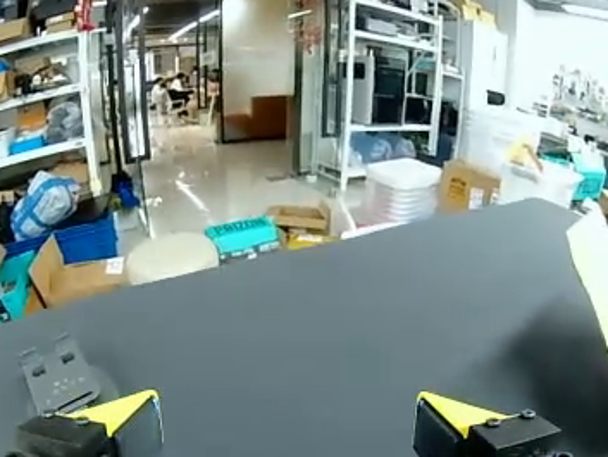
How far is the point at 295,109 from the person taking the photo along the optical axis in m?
3.490

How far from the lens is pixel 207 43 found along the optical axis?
508.5cm

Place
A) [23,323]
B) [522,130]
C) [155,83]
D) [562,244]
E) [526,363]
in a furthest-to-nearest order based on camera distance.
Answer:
1. [155,83]
2. [522,130]
3. [562,244]
4. [23,323]
5. [526,363]

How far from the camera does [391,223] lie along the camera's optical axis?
2.060 m

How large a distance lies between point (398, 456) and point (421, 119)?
3.966m

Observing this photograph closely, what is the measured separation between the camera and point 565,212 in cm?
69.5

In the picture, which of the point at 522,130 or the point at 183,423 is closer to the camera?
the point at 183,423

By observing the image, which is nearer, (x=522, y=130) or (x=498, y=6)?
(x=522, y=130)

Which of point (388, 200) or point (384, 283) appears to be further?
point (388, 200)

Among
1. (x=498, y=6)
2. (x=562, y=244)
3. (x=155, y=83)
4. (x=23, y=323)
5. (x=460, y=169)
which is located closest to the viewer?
(x=23, y=323)

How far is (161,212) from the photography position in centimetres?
277.1

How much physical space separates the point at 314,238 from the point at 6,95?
2089 mm

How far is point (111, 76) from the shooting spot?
240.8 centimetres

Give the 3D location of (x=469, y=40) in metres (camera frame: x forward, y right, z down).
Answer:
(3.490, 1.894, -2.209)

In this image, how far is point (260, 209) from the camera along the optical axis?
9.276 feet

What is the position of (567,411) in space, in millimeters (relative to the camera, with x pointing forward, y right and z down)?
(217, 225, 144)

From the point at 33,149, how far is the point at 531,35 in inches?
225.29

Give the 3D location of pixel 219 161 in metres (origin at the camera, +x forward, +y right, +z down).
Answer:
(4.311, -1.018, -0.833)

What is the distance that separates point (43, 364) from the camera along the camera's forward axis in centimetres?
23.3

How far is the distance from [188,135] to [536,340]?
19.187 feet

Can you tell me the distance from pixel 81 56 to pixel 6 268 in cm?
134.7

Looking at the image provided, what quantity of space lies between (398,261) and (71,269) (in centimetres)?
153.4

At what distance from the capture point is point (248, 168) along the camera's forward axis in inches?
156.19
